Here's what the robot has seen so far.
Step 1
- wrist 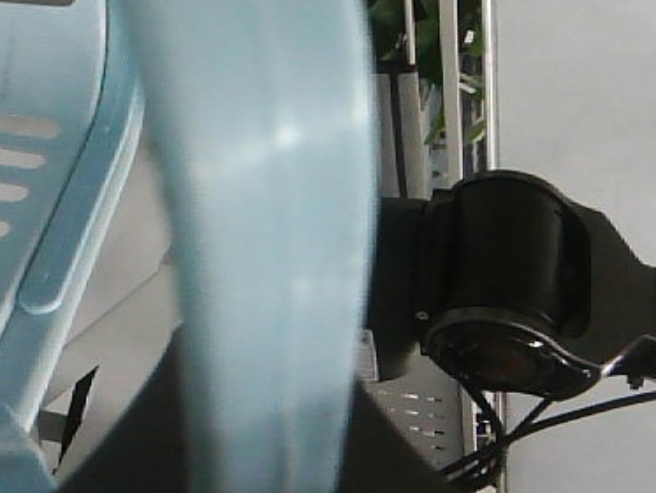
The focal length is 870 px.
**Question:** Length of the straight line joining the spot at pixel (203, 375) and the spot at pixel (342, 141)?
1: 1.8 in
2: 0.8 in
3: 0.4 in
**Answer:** 2

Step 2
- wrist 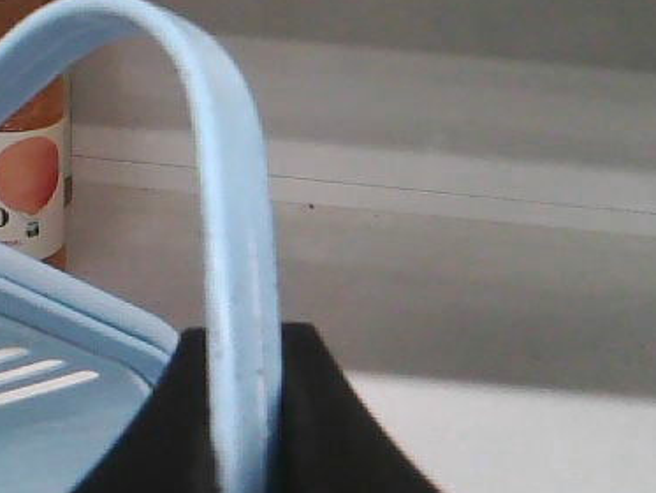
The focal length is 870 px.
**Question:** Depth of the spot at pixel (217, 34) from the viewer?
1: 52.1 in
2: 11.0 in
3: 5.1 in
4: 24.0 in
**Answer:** 4

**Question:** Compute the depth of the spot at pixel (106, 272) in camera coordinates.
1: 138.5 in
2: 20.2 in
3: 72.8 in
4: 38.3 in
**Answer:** 2

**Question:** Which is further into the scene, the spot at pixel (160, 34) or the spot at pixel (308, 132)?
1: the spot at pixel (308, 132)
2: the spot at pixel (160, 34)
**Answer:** 1

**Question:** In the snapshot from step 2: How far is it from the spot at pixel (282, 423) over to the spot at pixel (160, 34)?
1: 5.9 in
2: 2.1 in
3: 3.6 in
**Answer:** 2

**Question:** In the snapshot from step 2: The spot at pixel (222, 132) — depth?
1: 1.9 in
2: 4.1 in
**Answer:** 2

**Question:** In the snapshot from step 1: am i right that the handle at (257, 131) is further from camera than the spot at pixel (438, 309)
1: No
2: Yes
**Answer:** 1

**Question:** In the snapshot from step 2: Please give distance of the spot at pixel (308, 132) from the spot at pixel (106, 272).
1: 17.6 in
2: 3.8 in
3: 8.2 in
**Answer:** 3

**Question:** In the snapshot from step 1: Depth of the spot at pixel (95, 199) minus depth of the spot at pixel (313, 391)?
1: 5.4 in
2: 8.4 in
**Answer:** 2

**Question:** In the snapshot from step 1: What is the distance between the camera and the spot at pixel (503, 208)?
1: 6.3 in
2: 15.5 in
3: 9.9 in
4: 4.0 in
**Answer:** 2

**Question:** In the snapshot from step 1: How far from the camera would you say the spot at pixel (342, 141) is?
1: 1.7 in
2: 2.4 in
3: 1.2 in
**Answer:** 2

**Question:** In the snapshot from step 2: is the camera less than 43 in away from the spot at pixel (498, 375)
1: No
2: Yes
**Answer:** 2

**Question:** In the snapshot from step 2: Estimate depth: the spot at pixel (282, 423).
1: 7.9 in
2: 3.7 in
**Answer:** 2

